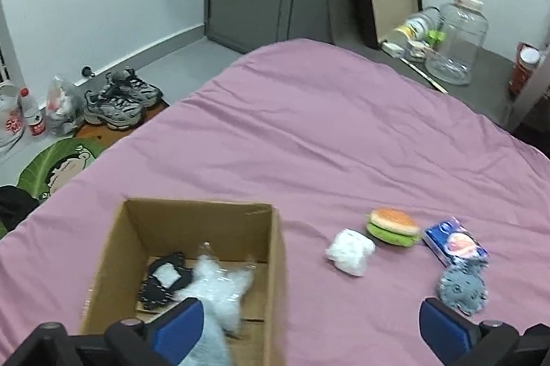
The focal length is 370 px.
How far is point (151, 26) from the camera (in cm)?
132.6
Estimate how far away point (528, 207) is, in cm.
49.6
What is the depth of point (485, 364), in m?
0.07
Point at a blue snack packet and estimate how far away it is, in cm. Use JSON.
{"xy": [455, 244], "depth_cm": 41.0}
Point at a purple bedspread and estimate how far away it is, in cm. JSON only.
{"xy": [365, 142], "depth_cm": 53.6}
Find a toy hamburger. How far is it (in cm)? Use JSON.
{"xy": [392, 226], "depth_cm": 39.9}
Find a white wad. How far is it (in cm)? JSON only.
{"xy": [350, 252], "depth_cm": 38.7}
